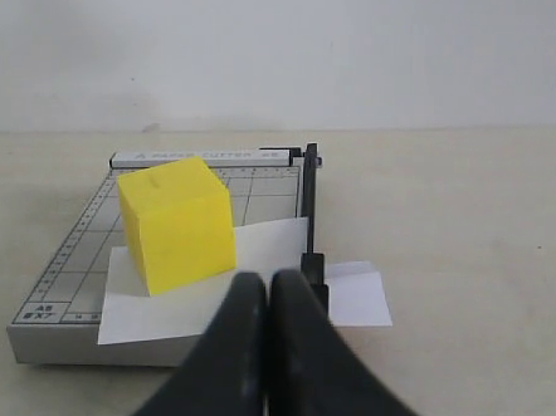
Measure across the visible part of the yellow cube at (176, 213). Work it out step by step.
Physical size ~ 8.3 cm
Endpoints: (163, 163), (194, 281)
Size in pixels = sqrt((194 - 163)**2 + (281 - 163)**2) = 122 px
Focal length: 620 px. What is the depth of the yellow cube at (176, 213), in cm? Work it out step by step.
Depth = focal length * physical size / size in pixels = 620 * 8.3 / 122 = 42.2 cm
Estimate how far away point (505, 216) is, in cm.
52.5
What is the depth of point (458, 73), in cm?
65.4
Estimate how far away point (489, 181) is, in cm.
57.8
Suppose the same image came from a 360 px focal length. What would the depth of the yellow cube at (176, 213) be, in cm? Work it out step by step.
Depth = focal length * physical size / size in pixels = 360 * 8.3 / 122 = 24.5 cm
